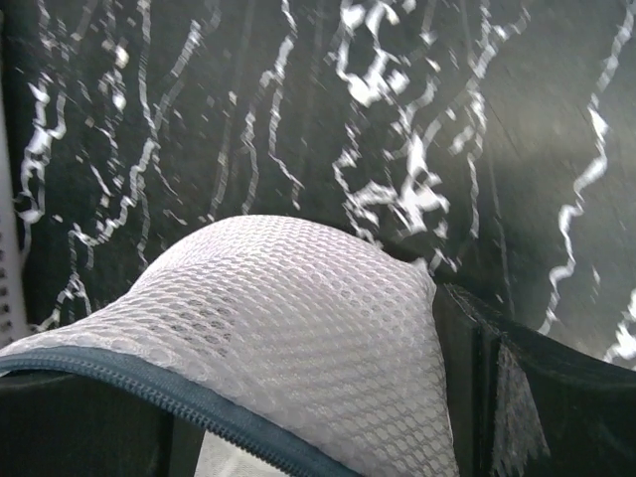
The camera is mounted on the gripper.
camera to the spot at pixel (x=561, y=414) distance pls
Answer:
Approx. 60 millimeters.
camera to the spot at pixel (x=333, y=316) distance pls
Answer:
Approx. 116 millimeters.
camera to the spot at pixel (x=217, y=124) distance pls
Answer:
Approx. 210 millimeters.
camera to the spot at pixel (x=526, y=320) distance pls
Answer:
Approx. 166 millimeters.
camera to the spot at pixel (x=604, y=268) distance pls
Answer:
Approx. 152 millimeters.
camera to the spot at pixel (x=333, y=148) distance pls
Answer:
Approx. 189 millimeters.
